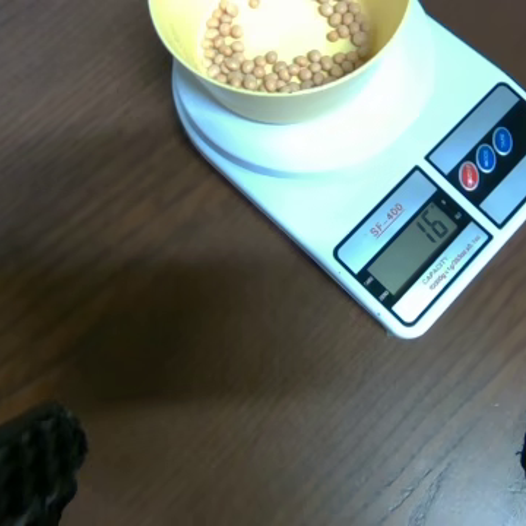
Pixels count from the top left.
The arm's lateral step to align the jaws with the bowl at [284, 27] is 0.4 inches left.
Compared with the fingertips, the scale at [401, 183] sits off to the side by 2.0 inches right.
The approach-axis offset between the TCP and the bowl is 8.3 inches.
